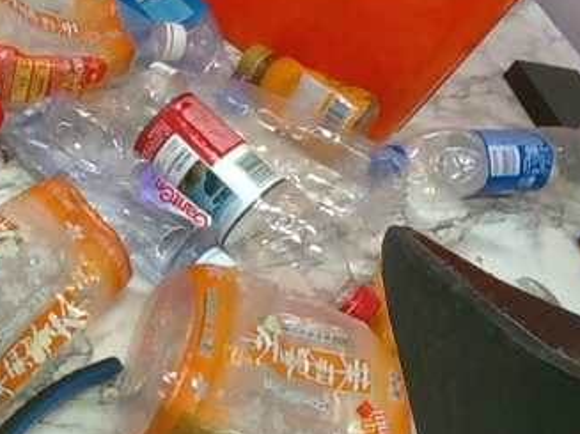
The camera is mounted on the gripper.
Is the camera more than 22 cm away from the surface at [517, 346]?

No

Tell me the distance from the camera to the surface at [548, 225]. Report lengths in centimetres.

Approximately 67.8 cm

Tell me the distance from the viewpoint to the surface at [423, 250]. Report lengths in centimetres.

Approximately 13.0 cm

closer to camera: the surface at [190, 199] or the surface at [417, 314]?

The surface at [417, 314]

